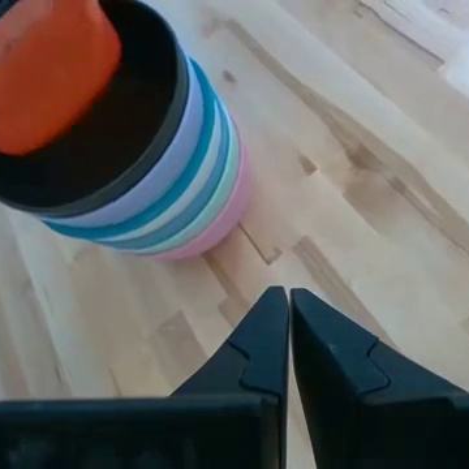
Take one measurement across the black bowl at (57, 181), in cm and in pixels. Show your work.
True span ≈ 13.9 cm
Opposite edges: (10, 206), (174, 36)
Apparent span = √((174 − 10)² + (206 − 36)²) = 236 px
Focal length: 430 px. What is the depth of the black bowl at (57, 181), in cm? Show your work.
Depth = focal length × true span ÷ apparent span = 430 × 13.9 ÷ 236 = 25.3 cm
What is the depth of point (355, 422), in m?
0.064
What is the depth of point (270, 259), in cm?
36.9
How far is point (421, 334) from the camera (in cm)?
30.9
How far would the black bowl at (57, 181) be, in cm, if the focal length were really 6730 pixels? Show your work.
Depth = focal length × true span ÷ apparent span = 6730 × 13.9 ÷ 236 = 396.4 cm
